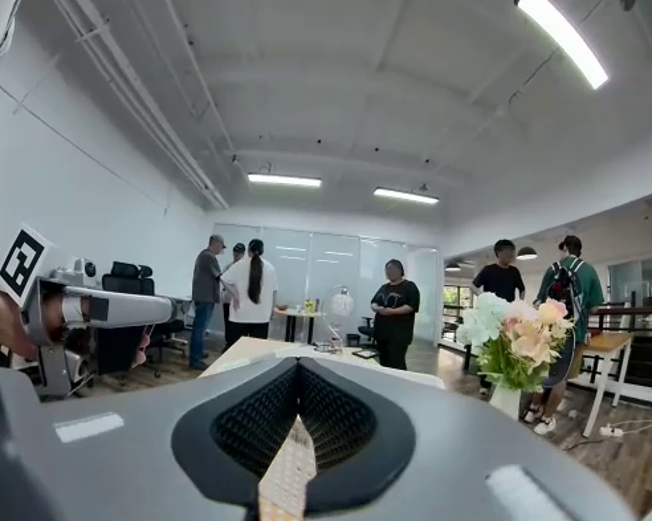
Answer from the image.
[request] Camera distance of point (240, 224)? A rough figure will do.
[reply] Roughly 156 inches.
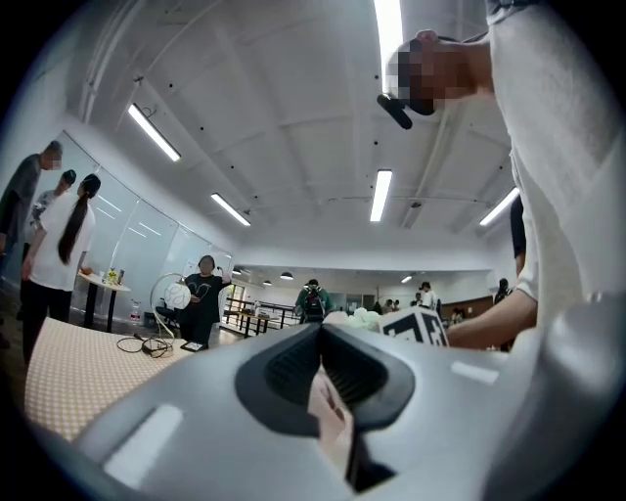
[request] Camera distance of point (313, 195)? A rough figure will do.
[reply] Roughly 143 inches.
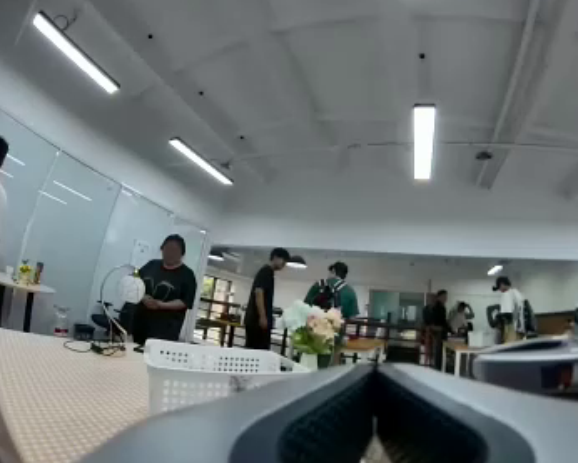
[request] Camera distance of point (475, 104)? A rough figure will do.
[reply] Roughly 91 inches.
